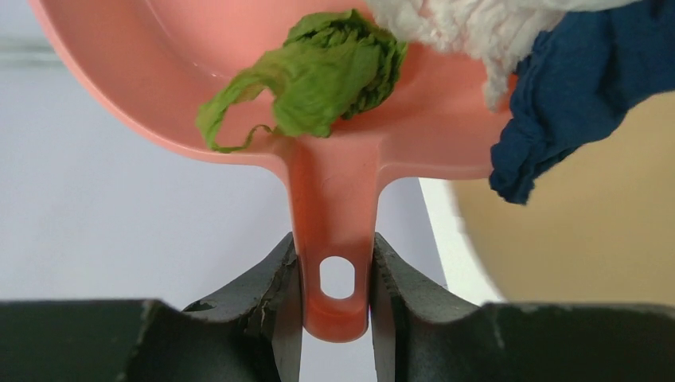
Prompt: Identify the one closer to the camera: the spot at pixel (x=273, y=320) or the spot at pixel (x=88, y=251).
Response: the spot at pixel (x=273, y=320)

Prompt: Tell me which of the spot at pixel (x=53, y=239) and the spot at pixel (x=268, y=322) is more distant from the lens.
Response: the spot at pixel (x=53, y=239)

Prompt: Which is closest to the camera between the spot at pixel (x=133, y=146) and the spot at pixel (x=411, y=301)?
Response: the spot at pixel (x=411, y=301)

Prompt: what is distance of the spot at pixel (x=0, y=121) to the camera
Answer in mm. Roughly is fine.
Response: 460 mm

